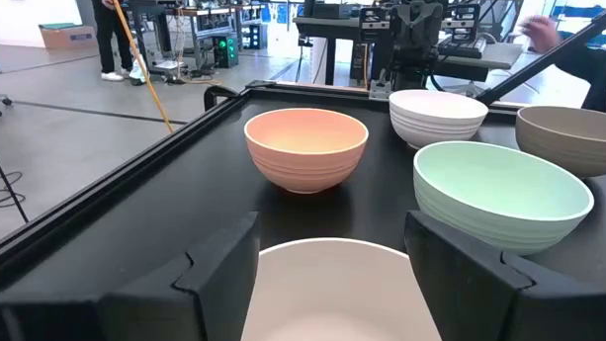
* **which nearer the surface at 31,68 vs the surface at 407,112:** The surface at 407,112.
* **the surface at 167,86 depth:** 377 cm.
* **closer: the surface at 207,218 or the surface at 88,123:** The surface at 207,218.
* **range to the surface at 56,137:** 247 cm.
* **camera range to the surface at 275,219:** 36 cm.
